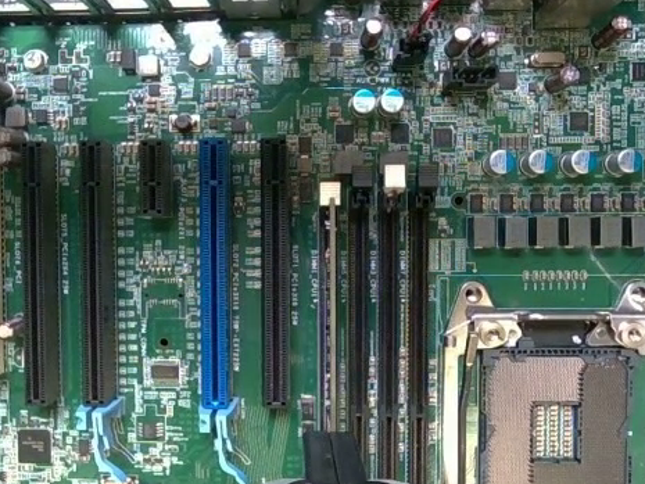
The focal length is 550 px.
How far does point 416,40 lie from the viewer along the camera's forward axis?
0.172 metres

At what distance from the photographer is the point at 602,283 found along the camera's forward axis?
7.58 inches

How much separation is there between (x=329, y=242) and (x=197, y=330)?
5.6 centimetres

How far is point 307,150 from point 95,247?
0.080 m

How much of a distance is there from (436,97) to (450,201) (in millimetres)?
36

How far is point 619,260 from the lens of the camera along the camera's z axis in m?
0.193

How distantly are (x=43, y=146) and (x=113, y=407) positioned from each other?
9.2 cm

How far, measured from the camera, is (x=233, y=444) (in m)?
0.189

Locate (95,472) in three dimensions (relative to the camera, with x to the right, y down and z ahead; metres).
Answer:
(-0.081, 0.082, 0.189)

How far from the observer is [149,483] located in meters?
0.189

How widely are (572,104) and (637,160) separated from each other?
0.091 ft

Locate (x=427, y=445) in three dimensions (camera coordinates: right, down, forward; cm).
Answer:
(3.6, 7.1, 19.1)

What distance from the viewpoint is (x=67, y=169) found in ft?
0.613

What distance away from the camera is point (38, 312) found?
0.179 metres

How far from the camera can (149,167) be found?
17.8cm

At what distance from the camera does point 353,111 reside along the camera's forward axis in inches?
7.33

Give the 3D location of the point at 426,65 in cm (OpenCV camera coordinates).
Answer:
(3.6, -6.1, 19.0)

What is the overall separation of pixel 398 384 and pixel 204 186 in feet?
0.311
